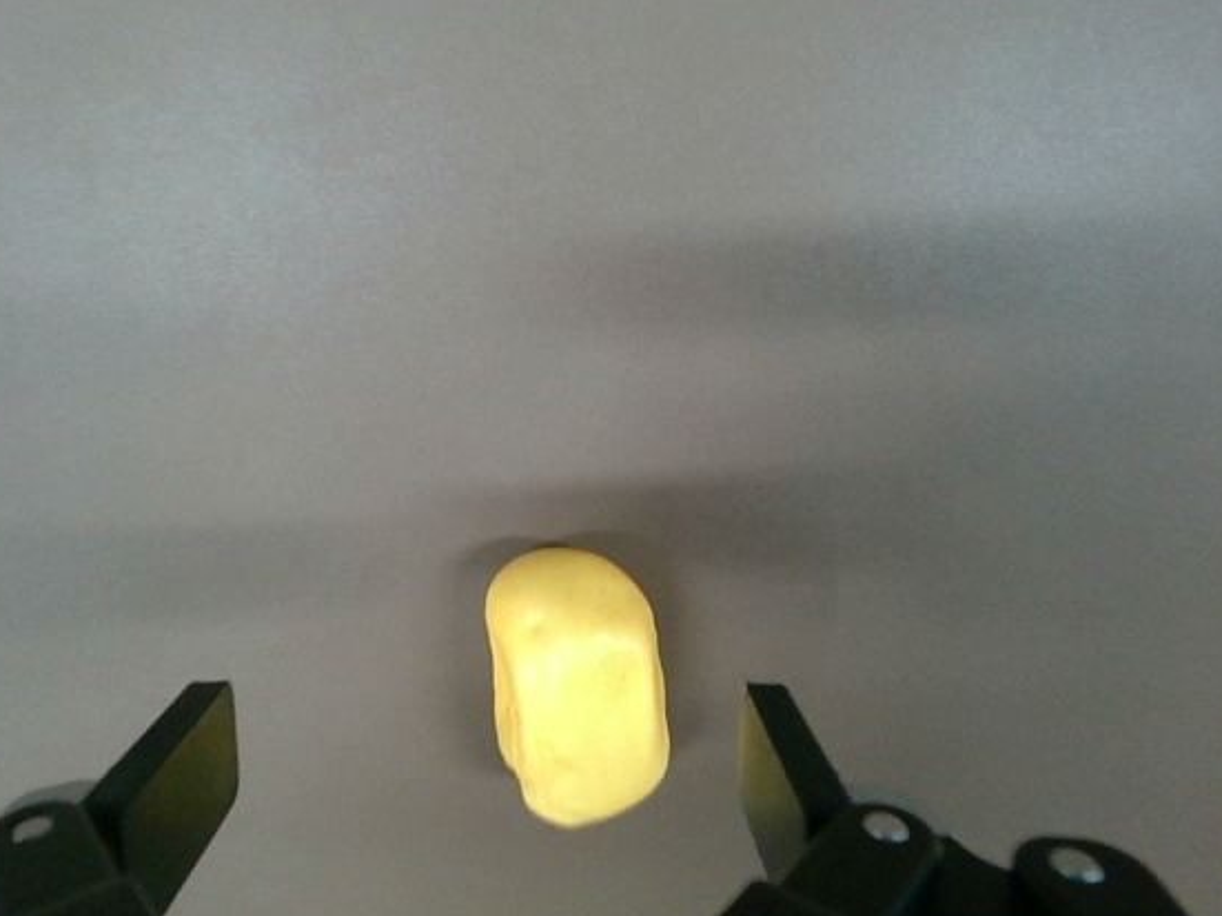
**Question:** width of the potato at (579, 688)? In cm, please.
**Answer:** 4.8

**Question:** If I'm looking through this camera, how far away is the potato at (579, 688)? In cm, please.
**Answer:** 23.0

